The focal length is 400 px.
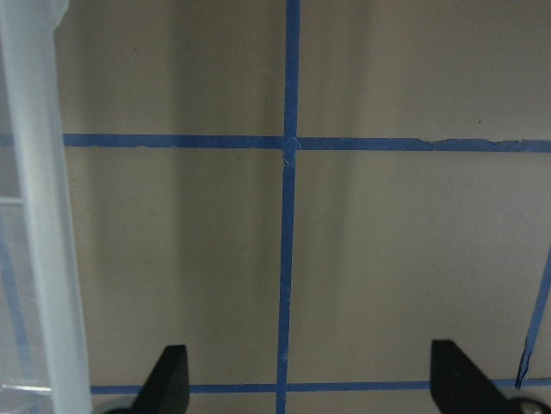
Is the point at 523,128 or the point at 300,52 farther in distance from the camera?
the point at 523,128

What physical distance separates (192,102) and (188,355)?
0.754 ft

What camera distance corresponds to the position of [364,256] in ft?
1.139

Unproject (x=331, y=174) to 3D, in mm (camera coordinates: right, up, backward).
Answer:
(44, 27, -322)

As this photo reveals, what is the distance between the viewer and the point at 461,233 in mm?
344

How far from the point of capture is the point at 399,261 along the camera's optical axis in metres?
0.350

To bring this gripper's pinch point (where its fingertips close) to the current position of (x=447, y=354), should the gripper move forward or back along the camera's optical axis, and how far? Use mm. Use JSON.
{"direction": "back", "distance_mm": 27}

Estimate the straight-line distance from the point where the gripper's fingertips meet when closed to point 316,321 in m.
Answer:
0.213

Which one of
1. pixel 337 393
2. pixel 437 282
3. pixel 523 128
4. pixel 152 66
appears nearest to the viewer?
pixel 152 66

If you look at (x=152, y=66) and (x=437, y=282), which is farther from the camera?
(x=437, y=282)

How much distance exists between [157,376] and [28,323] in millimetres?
299

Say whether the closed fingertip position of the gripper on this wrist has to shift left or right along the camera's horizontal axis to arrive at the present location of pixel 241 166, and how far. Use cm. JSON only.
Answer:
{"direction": "left", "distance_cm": 4.0}

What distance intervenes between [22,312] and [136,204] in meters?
0.147

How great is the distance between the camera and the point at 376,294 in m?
0.360

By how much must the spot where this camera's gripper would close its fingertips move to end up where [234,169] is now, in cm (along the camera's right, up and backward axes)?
(-4.6, 8.9, -15.7)

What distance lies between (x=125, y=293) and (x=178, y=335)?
61 mm

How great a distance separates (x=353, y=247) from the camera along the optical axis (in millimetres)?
344

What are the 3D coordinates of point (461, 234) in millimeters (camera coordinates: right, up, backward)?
(159, -22, -345)

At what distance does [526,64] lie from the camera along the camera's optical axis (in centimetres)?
30.0

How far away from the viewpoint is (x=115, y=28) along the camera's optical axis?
280 millimetres

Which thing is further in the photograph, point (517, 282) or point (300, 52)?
point (517, 282)

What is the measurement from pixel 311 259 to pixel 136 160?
0.540 feet

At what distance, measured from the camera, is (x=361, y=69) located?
0.972ft

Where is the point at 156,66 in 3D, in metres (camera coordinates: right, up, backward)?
(-0.087, 0.103, -0.290)

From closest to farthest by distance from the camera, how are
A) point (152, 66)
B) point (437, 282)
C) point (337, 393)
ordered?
1. point (152, 66)
2. point (437, 282)
3. point (337, 393)

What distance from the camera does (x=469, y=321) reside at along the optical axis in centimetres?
37.5

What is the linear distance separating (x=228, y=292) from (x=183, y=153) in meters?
0.128
